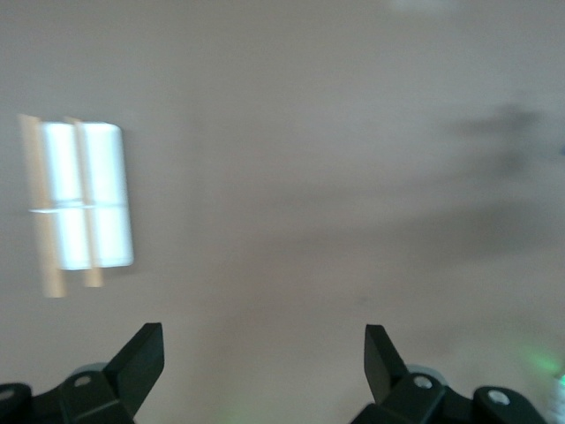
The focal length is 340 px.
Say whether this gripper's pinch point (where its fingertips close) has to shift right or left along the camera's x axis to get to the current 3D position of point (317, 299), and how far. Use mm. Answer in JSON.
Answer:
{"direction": "right", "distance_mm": 76}

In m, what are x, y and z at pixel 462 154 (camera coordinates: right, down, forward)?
(0.382, -0.133, 0.735)

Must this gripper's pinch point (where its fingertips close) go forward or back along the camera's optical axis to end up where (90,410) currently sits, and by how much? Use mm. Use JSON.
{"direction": "back", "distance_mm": 76}

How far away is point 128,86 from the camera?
56.3cm

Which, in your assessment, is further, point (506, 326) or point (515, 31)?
point (506, 326)

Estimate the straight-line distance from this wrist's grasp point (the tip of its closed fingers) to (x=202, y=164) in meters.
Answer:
0.49

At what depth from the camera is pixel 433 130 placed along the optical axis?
27.95 inches

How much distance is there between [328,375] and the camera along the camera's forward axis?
2.415 feet

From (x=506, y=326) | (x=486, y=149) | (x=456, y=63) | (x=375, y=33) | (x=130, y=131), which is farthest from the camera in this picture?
(x=506, y=326)

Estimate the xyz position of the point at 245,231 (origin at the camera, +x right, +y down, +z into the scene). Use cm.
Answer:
(-7.4, 3.0, 64.6)

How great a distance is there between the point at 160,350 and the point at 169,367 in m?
0.57

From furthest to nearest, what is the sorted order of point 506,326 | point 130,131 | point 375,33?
point 506,326 → point 375,33 → point 130,131

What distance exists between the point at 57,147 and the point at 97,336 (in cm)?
33.2

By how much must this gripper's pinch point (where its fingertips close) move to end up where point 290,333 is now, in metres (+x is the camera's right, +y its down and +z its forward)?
(0.020, 0.178, 0.535)

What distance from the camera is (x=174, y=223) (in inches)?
24.12

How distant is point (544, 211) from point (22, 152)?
1.08 metres

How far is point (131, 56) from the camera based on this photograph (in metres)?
0.56

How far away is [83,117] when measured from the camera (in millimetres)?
554

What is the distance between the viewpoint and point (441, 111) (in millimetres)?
708

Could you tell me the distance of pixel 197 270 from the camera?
0.64 m

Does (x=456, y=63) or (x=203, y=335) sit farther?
(x=456, y=63)

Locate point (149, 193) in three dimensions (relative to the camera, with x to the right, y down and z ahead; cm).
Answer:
(-23.7, -4.0, 59.5)

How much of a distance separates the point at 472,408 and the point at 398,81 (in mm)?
683

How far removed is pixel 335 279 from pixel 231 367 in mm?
272

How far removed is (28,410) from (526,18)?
0.98 meters

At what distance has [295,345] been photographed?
0.71 m
